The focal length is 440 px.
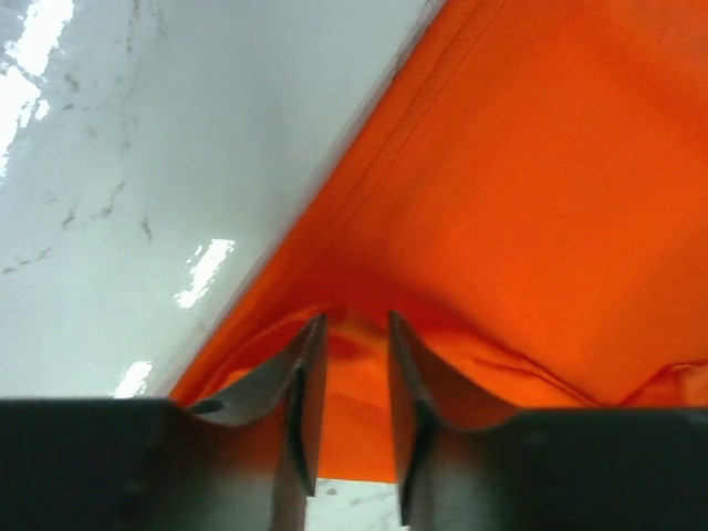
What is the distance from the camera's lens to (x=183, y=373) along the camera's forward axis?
0.178m

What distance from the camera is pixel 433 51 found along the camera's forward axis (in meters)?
0.141

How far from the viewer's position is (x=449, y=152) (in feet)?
0.539

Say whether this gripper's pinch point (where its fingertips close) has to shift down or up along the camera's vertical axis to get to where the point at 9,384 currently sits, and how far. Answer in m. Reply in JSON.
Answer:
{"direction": "down", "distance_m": 0.023}

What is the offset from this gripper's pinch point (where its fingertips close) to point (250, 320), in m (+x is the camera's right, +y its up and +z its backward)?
(-0.042, -0.003, -0.024)

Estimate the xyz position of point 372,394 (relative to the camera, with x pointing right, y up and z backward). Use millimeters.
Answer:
(6, -66, -224)

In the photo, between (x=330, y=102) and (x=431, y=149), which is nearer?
(x=330, y=102)

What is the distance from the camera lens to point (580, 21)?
15.2cm

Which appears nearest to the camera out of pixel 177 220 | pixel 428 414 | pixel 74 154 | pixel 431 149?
pixel 428 414

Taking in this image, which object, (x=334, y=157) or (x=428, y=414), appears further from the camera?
(x=334, y=157)

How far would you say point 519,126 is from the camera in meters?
0.170

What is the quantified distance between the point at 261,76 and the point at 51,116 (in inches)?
2.21

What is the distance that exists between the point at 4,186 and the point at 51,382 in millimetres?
77

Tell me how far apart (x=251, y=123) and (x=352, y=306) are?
90 millimetres

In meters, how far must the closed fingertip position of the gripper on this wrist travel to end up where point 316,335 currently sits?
0.032

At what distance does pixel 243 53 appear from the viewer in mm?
121

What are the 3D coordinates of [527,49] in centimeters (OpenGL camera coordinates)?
(5.9, 7.7, -15.1)

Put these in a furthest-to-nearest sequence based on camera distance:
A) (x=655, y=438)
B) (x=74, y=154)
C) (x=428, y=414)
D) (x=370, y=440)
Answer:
(x=370, y=440)
(x=74, y=154)
(x=428, y=414)
(x=655, y=438)

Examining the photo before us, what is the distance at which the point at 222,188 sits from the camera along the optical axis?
140mm

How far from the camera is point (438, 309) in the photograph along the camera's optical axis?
0.214m

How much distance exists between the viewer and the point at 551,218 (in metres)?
0.208

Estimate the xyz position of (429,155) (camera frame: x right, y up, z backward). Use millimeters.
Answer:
(26, 42, -162)

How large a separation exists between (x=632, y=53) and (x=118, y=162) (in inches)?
7.47

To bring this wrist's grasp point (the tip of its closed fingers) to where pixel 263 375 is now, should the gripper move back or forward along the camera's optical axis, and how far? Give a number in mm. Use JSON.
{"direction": "back", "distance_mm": 59}

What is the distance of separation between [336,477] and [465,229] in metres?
0.169

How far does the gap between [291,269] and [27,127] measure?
0.091 meters

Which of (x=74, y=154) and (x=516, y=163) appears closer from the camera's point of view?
(x=74, y=154)
